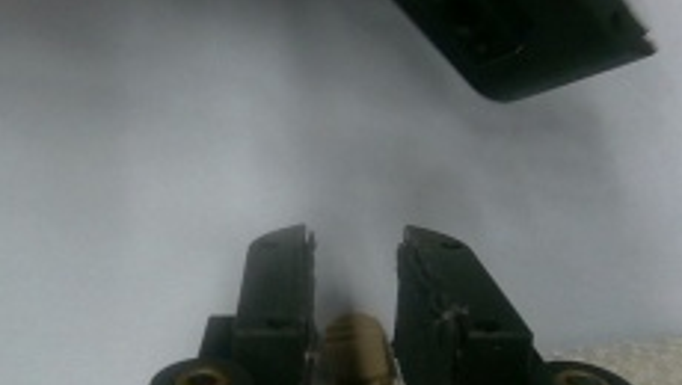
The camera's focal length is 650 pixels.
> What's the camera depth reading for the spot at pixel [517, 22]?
0.097 metres
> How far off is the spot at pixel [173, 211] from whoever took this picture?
0.127 metres
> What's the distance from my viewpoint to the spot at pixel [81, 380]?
0.111 metres
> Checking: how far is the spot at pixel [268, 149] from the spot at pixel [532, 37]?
0.058 metres
